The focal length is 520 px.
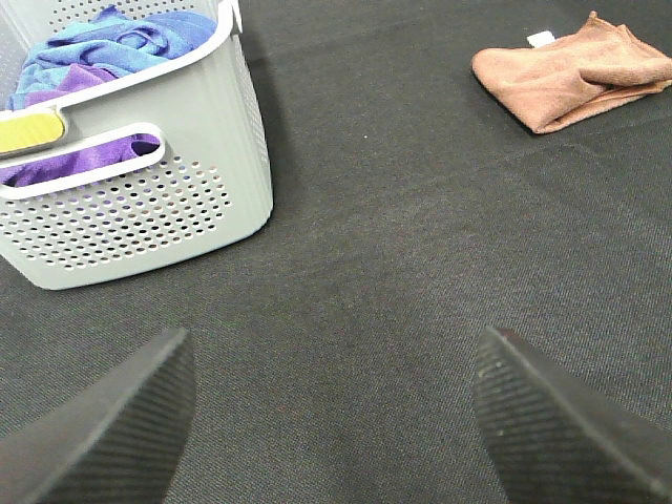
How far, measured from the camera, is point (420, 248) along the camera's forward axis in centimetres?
45.2

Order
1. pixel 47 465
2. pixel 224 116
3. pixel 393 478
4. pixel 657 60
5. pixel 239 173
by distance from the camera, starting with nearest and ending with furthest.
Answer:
pixel 47 465
pixel 393 478
pixel 224 116
pixel 239 173
pixel 657 60

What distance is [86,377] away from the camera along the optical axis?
16.28 inches

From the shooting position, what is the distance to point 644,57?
57.3 centimetres

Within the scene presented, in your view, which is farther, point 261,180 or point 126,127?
point 261,180

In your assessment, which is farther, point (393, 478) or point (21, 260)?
point (21, 260)

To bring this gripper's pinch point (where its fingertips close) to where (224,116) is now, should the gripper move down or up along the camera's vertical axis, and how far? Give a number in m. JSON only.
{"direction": "up", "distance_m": 0.114}

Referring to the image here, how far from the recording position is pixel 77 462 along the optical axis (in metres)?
0.07

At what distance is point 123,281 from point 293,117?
259mm

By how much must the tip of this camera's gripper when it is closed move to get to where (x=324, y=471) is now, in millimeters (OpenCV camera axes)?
(-6, 128, 223)

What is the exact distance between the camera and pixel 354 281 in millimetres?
439

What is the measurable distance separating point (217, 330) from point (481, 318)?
0.693 ft

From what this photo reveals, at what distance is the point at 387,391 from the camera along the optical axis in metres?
0.37

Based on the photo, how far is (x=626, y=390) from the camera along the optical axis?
35.4cm

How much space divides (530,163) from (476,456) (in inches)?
11.11

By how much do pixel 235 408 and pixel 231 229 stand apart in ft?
0.51

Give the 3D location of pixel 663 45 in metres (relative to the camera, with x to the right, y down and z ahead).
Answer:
(0.371, -0.207, 0.590)

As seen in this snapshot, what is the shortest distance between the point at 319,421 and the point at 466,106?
370 millimetres

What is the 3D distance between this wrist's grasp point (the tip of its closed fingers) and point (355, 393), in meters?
0.27

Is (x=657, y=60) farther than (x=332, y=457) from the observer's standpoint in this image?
Yes

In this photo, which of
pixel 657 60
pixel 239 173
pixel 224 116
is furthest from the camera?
pixel 657 60

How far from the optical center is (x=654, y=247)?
0.42 meters

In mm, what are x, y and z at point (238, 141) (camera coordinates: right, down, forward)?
(-74, -68, 404)

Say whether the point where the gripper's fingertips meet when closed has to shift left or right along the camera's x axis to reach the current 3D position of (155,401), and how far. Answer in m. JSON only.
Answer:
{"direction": "left", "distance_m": 0.033}

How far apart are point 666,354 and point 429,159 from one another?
261 millimetres

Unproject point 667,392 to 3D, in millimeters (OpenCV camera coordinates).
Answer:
(223, 109, 350)

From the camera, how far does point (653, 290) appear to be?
1.310 feet
